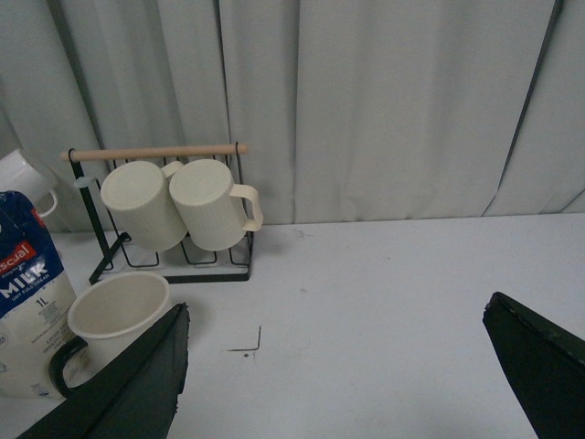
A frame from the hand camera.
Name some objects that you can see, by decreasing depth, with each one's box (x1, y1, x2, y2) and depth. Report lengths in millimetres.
- black metal dish rack: [61, 143, 254, 284]; 530 mm
- white mug: [0, 149, 58, 218]; 486 mm
- white mug: [169, 159, 263, 251]; 413 mm
- white mug: [101, 161, 187, 252]; 412 mm
- white mug: [68, 272, 172, 373]; 388 mm
- milk carton: [0, 191, 76, 398]; 313 mm

